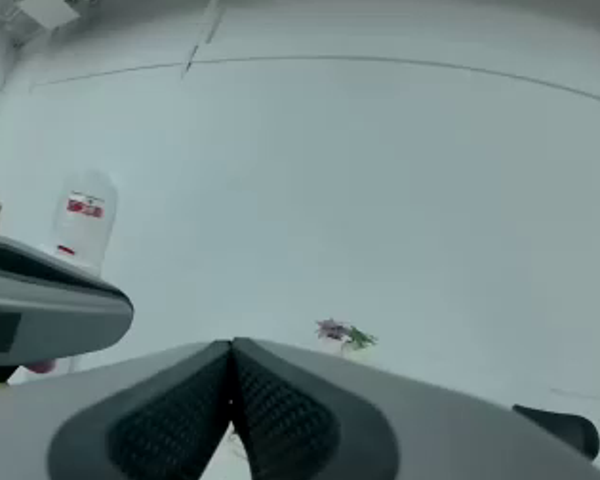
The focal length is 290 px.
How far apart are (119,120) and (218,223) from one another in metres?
1.135

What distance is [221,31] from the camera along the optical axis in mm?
1434

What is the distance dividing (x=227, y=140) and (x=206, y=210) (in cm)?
35.6

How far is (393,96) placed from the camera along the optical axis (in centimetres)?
110.3

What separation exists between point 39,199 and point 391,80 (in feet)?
8.160

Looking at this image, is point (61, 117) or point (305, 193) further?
point (61, 117)

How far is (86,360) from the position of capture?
1.238 meters

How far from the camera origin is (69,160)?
1600 millimetres

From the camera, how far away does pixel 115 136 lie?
1508 millimetres

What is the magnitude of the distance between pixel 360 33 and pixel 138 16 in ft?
6.572

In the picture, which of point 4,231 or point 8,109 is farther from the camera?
point 8,109

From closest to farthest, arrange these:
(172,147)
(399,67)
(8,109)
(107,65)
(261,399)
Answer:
1. (261,399)
2. (399,67)
3. (172,147)
4. (107,65)
5. (8,109)

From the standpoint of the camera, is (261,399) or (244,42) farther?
(244,42)

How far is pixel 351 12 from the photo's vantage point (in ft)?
4.023

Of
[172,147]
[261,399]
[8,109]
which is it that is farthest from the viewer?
[8,109]

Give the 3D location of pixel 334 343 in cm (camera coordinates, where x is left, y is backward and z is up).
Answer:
(-8.7, -70.8, -25.1)

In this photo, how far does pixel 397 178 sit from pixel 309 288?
509 mm

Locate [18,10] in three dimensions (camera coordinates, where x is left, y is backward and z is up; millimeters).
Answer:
(3753, -1965, 3138)

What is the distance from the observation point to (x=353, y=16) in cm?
121.8

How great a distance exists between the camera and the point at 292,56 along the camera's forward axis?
1263mm

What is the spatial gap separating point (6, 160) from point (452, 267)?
3.792 m

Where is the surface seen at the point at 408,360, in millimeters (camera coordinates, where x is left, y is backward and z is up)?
(-360, -934, -393)

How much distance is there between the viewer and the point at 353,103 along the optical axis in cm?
114.1
